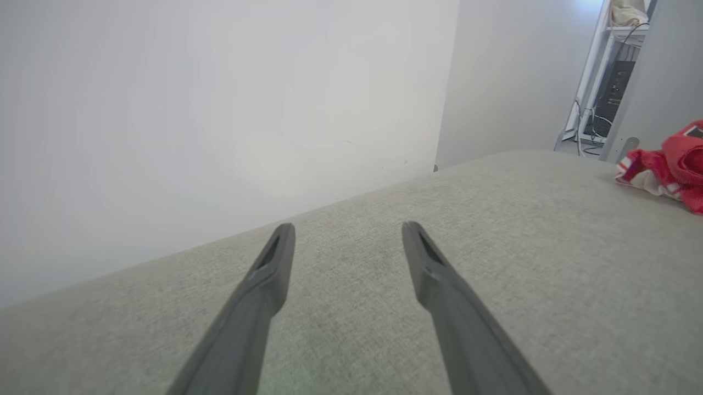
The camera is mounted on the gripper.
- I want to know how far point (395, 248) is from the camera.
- Point (395, 248) sits about 8.5 inches away.
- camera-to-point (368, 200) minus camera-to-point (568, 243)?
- By about 3.3 inches.
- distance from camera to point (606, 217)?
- Point (606, 217) sits about 10.3 inches away.
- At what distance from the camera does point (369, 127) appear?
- Depth: 20.1 inches.
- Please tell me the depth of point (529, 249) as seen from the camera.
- Close to 8.4 inches.
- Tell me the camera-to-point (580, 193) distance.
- It's 12.4 inches away.
